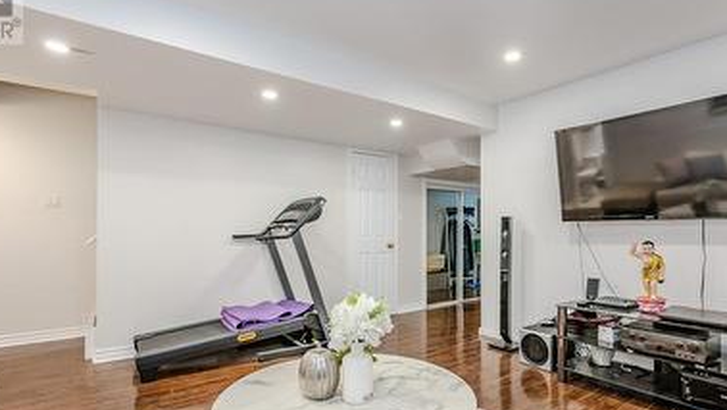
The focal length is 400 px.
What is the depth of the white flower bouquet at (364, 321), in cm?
158.0
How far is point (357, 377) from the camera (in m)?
1.60
